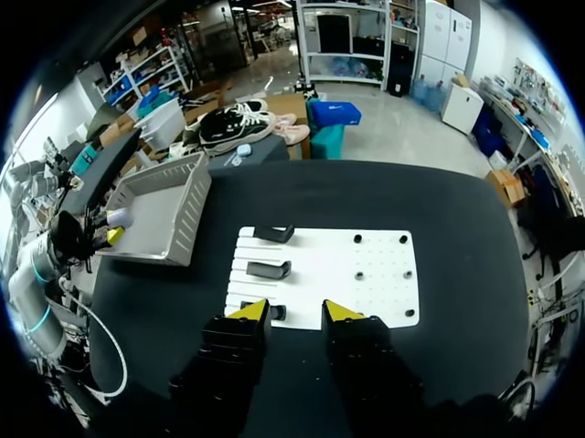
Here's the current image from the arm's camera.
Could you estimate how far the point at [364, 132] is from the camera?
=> From the lens, the point at [364, 132] is about 163.3 cm away.
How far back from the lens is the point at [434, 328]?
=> The range from the camera to the point at [434, 328] is 21.8 cm.
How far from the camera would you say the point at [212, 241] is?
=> The distance between the lens and the point at [212, 241] is 33.9 cm.
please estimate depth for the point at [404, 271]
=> The point at [404, 271] is at a depth of 26.4 cm.
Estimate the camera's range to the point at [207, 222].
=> Relative to the camera, the point at [207, 222] sits at a depth of 36.2 cm.
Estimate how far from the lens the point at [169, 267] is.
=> From the viewpoint of this photo, the point at [169, 267] is 32.1 cm away.
